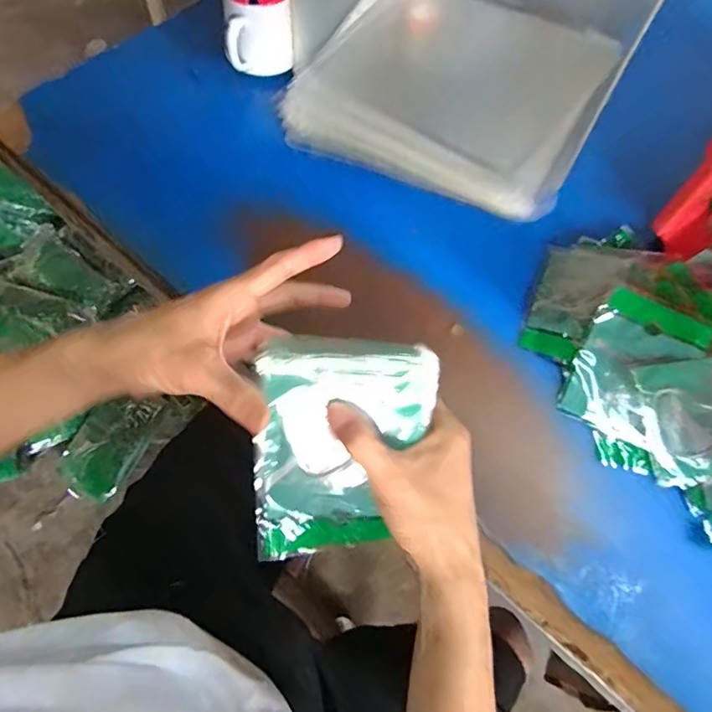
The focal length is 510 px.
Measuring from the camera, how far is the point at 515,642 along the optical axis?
2.147ft

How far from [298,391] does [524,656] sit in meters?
0.536

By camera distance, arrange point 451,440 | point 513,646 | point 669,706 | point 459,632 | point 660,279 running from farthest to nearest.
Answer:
point 513,646, point 660,279, point 669,706, point 451,440, point 459,632

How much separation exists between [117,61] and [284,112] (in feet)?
0.792

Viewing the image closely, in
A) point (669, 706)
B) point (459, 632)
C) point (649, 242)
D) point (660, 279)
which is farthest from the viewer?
point (649, 242)

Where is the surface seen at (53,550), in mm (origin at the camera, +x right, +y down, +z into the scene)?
(-656, 422, 1100)

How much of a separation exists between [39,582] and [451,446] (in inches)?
44.63

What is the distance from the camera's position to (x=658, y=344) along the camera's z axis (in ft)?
1.572

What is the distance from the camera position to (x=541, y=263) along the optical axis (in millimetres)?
548

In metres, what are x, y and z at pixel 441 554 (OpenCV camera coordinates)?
(0.051, 0.118, 0.303)

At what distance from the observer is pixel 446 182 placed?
0.593 meters

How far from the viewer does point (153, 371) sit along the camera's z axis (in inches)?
12.14

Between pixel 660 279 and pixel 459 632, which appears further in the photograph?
pixel 660 279

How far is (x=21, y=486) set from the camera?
113.0 cm

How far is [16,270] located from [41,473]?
0.492m

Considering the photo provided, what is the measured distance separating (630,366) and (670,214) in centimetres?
16.6

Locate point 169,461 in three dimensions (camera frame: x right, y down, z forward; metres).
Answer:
(-0.243, 0.137, 0.662)

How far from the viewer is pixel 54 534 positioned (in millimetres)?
1110

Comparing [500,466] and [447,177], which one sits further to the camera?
[447,177]

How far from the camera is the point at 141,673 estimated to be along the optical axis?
391 millimetres

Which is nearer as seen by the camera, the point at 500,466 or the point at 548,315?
the point at 500,466

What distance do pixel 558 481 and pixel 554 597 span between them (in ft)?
0.312

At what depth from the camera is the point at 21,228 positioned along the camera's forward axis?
1.335m
